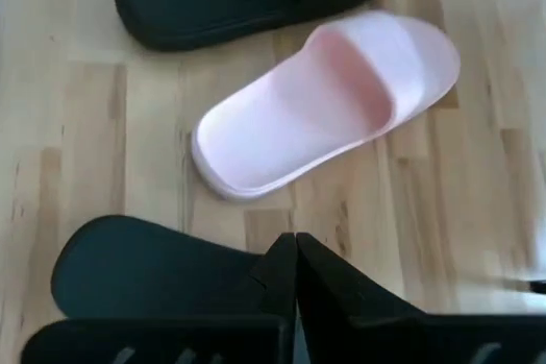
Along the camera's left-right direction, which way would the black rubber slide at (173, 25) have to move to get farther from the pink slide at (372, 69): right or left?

left

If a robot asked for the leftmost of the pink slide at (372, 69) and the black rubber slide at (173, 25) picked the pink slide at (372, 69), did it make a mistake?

yes

